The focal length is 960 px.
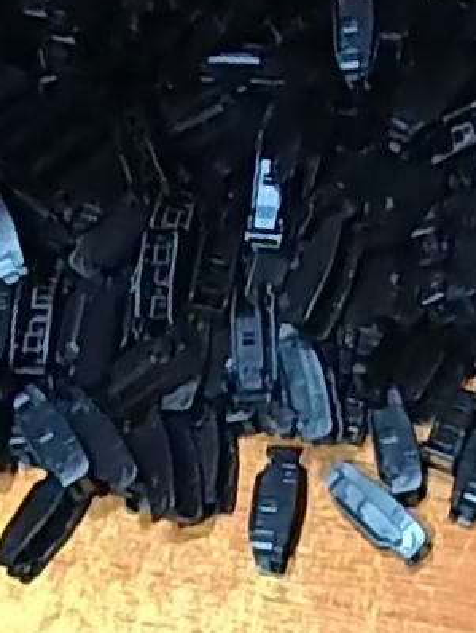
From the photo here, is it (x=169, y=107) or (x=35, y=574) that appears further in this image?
(x=169, y=107)

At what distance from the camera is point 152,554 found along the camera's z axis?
14.85 inches

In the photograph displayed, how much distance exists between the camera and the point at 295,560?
14.56 inches

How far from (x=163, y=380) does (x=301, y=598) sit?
0.101m

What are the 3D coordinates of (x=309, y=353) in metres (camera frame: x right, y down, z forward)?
(0.028, 0.015, 0.369)

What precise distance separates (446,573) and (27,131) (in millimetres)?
250

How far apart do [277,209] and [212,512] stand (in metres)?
0.125

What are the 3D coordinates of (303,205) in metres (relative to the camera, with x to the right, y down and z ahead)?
(0.026, -0.044, 0.385)

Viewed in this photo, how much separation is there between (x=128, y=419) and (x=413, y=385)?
4.58 inches

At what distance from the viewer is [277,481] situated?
0.374 m

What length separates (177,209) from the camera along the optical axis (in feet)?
1.339

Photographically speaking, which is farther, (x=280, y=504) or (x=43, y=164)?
(x=43, y=164)

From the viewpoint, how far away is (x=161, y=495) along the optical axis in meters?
0.368

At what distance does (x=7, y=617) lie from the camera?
0.367 m

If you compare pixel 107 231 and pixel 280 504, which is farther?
pixel 107 231

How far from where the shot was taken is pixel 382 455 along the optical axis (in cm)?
37.6

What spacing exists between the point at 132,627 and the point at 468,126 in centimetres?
24.1

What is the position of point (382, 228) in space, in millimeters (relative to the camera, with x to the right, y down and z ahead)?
(56, -34, 370)

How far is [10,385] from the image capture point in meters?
0.386

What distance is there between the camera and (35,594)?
1.215ft
